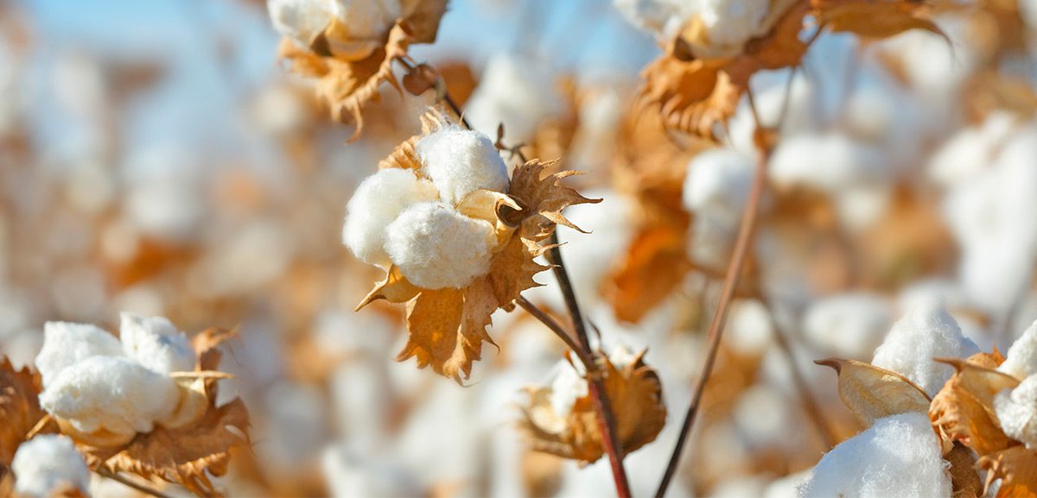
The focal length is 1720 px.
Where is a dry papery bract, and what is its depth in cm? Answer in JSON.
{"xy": [508, 267], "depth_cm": 62.7}
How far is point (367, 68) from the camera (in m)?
0.72
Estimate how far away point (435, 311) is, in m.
0.64
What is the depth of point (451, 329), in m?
0.64
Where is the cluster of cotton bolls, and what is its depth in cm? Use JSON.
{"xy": [429, 211], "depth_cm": 60.4}
